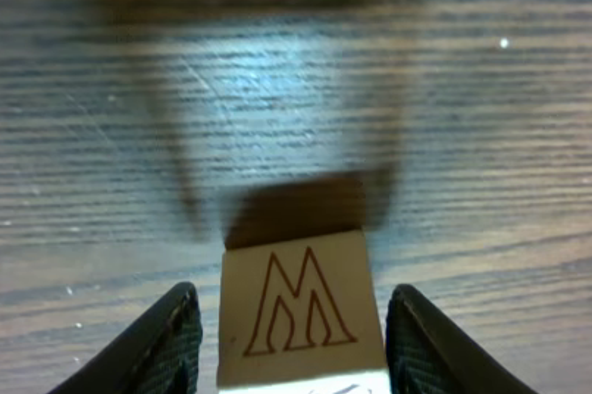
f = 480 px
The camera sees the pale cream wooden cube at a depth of 3.5in.
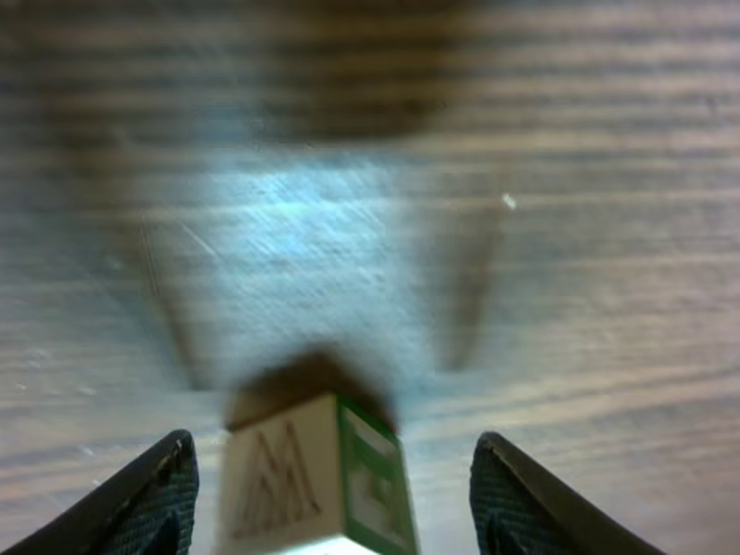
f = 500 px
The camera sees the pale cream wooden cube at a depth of 3.6in.
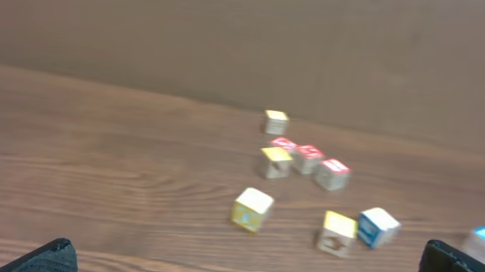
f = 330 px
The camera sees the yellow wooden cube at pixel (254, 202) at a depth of 13.4in.
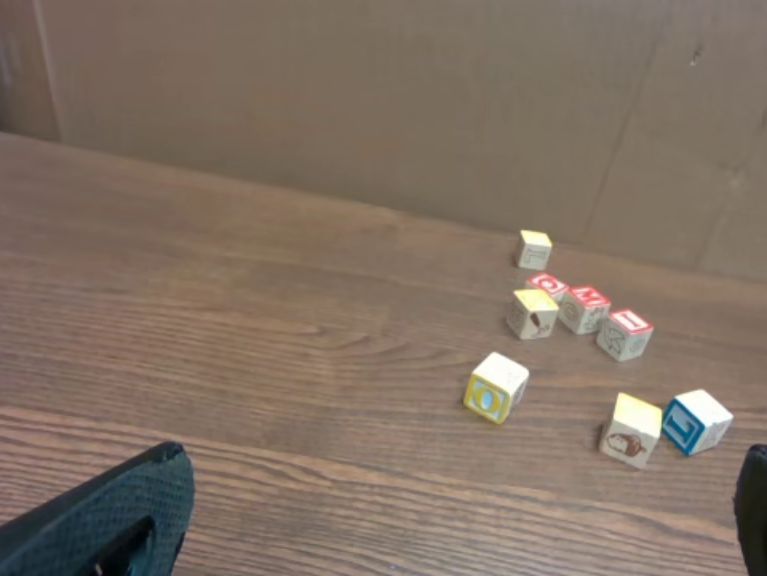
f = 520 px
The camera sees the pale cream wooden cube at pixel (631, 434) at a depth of 12.8in.
